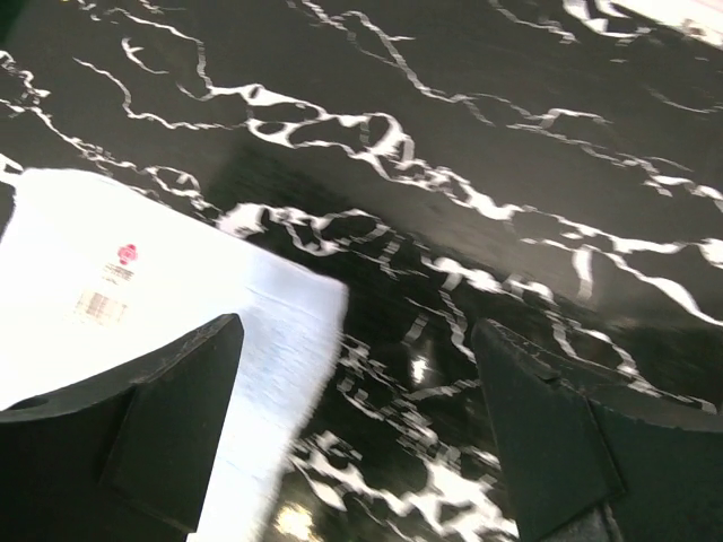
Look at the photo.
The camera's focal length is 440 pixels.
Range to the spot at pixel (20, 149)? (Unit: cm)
I'd estimate 20.9 cm.
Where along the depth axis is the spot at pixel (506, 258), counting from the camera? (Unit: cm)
The spot at pixel (506, 258) sits about 19.9 cm away.
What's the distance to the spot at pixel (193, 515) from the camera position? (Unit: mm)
It's about 111 mm away.
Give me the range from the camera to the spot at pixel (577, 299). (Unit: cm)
I'd say 19.7 cm.
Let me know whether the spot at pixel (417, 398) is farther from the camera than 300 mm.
no
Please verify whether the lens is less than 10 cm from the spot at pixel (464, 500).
no
